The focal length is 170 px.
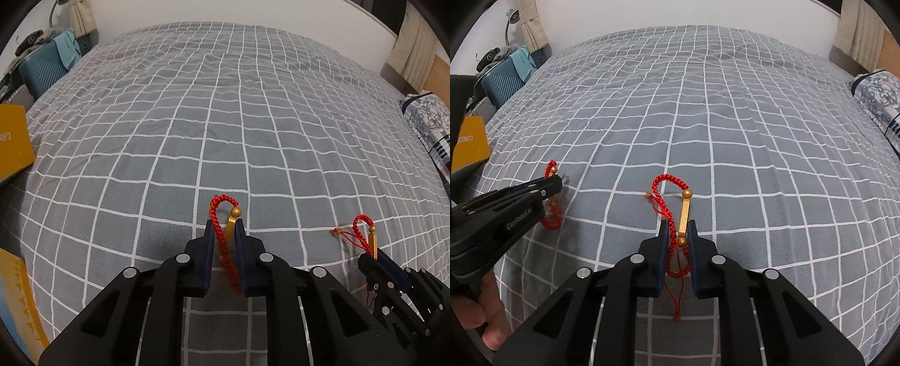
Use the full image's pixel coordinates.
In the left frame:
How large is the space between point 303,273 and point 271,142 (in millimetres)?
176

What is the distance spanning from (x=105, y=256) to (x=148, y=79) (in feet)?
1.211

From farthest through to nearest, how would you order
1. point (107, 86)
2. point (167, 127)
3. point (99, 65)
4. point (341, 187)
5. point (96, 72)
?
1. point (99, 65)
2. point (96, 72)
3. point (107, 86)
4. point (167, 127)
5. point (341, 187)

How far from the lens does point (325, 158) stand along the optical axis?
0.205 meters

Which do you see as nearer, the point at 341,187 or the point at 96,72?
the point at 341,187

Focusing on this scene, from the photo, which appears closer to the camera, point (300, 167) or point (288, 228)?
point (288, 228)

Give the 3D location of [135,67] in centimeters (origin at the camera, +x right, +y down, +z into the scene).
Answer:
(-25.1, -33.3, 36.0)

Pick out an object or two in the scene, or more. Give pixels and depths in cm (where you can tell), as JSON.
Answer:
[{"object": "grey checked bedspread", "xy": [225, 135], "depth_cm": 21.4}, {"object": "yellow box", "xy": [13, 144]}]

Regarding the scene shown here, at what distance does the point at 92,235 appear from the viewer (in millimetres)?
123

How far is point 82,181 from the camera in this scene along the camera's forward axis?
153mm

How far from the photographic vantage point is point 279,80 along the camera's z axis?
345 millimetres

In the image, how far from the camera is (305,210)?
0.157 m

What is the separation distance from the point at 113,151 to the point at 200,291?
19.2 cm

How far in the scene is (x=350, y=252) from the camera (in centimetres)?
13.4

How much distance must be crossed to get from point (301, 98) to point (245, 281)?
0.366m

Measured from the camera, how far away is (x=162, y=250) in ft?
0.418

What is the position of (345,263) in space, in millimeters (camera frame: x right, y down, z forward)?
(121, 77, 127)

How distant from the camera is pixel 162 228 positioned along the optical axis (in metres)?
0.138
